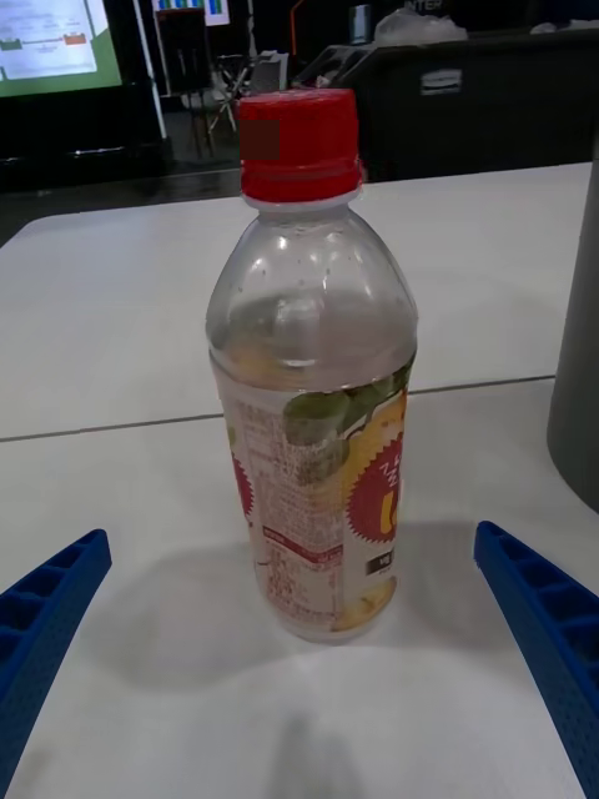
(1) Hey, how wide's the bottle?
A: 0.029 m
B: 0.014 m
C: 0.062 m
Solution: C
